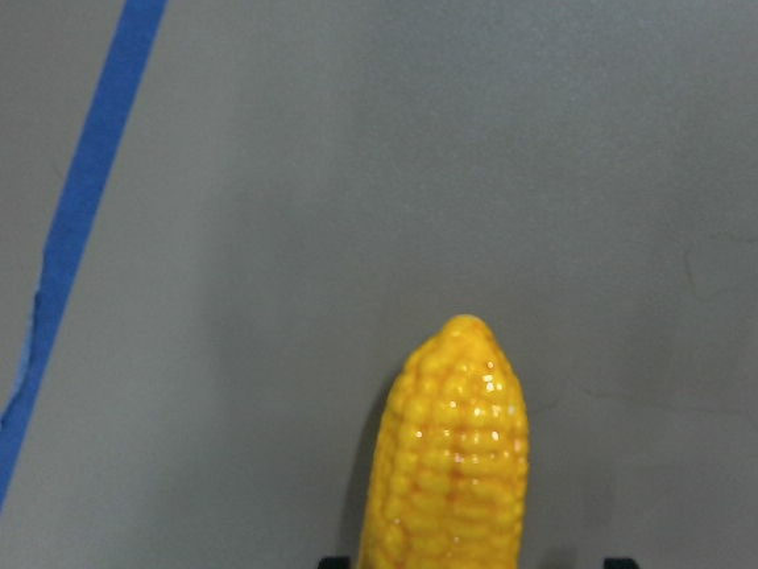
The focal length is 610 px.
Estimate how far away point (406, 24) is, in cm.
15.5
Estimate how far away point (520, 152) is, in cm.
15.9
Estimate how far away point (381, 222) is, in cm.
16.0
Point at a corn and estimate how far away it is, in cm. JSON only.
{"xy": [450, 466], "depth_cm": 13.2}
